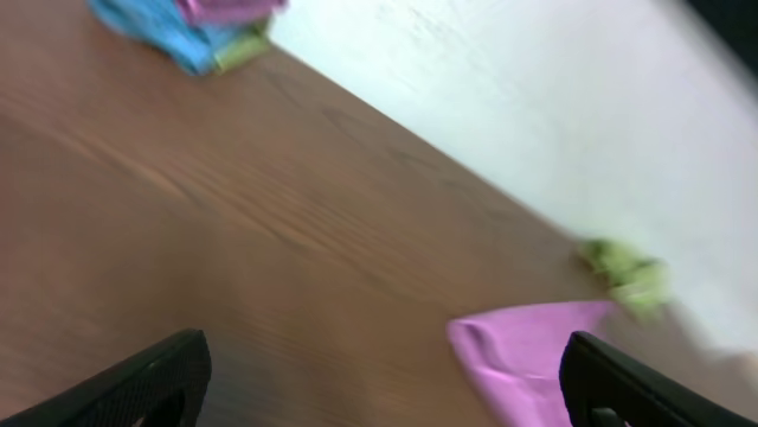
Right now, the cloth at (509, 342) is 14 inches from the gripper tips.
